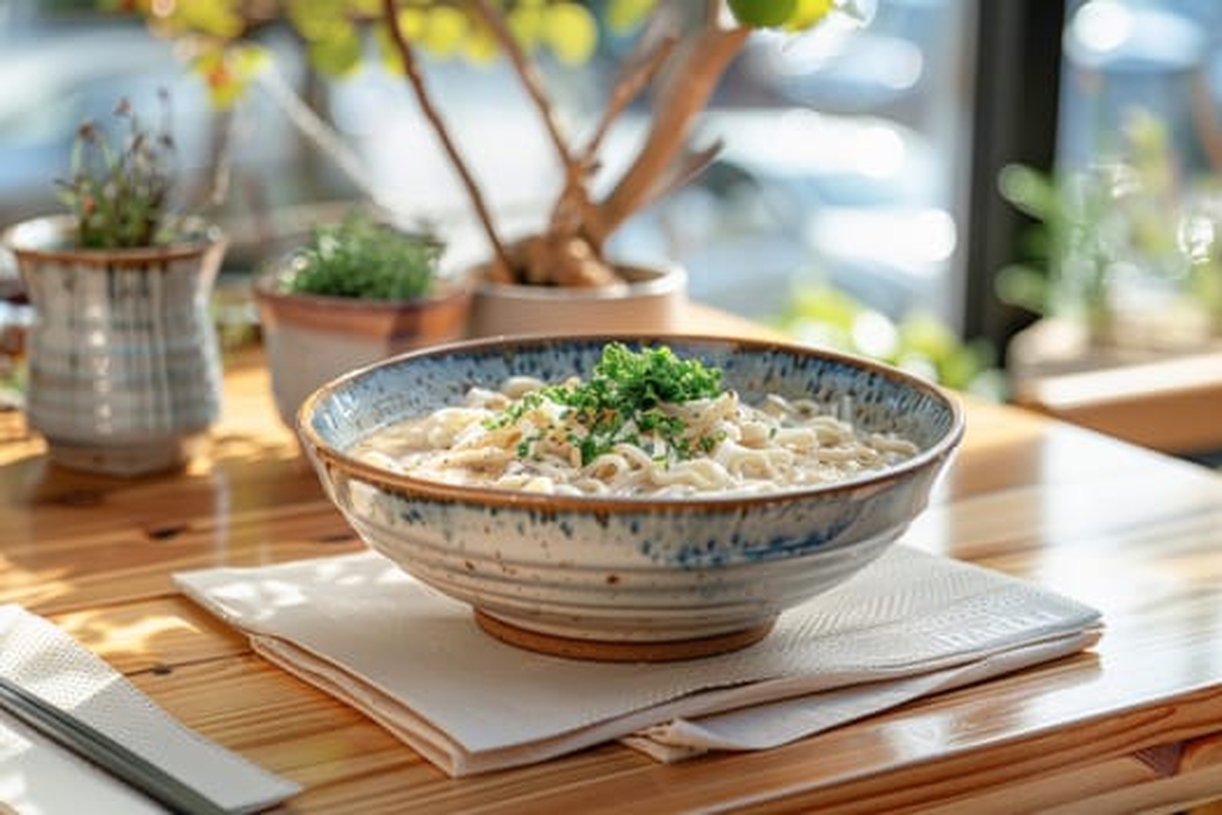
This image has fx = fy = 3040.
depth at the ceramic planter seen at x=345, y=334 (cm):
118.4
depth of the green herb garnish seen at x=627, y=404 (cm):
95.9
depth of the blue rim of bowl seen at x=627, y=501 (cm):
88.0
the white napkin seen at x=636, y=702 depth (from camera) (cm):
91.8
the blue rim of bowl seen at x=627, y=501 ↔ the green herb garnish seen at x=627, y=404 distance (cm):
8.4
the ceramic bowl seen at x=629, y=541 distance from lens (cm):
88.4
